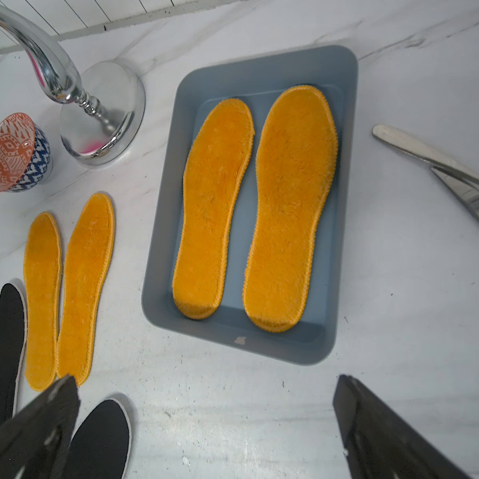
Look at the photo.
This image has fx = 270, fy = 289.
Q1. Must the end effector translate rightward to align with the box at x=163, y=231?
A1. No

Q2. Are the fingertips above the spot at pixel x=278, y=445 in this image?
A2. Yes

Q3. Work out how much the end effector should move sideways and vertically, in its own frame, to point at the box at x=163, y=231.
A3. 0.053 meters left / 0.041 meters down

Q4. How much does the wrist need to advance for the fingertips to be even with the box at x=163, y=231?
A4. 0.214 meters

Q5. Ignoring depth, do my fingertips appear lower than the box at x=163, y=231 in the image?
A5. Yes

